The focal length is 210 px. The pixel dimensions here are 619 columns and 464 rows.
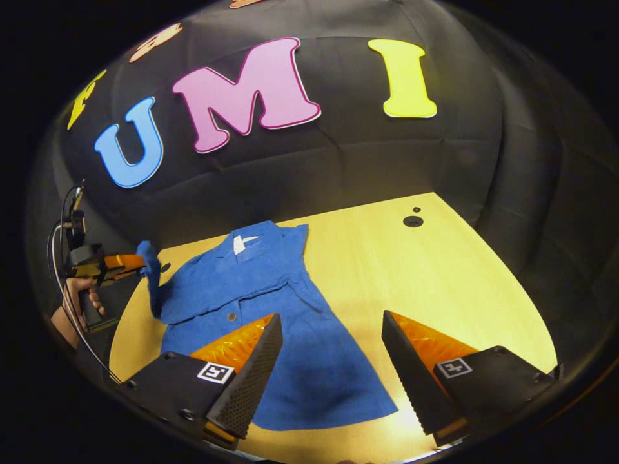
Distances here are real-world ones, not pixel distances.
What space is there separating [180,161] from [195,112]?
0.170 m

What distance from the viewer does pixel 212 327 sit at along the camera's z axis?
34.9 centimetres

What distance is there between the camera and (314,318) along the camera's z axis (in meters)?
0.327

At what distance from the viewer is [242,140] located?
46.1 cm

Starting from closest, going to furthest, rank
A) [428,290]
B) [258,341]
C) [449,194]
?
[258,341]
[428,290]
[449,194]

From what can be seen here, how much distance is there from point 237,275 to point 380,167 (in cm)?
50.3

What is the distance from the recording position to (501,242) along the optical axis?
21.23 inches

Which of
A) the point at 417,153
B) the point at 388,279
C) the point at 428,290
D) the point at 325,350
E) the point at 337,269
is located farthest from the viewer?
the point at 417,153

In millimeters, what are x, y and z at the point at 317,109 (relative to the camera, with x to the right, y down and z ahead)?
(12, -330, 410)

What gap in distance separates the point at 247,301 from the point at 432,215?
0.533 meters

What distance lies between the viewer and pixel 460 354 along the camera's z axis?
65 mm

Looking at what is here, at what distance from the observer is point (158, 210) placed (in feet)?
1.964

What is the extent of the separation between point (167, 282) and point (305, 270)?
464mm

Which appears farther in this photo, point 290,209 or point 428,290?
point 290,209

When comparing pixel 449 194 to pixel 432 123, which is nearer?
pixel 432 123

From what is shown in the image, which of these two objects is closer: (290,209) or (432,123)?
(432,123)

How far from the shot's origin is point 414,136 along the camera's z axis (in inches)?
18.05

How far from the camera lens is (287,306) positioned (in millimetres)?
368

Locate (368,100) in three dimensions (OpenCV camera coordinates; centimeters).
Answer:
(13.3, -36.5, 39.1)

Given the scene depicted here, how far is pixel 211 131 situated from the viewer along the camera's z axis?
0.430m

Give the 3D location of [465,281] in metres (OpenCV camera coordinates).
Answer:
(0.292, 0.107, 0.299)

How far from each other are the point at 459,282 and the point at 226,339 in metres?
0.390

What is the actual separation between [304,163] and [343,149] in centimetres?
11.2
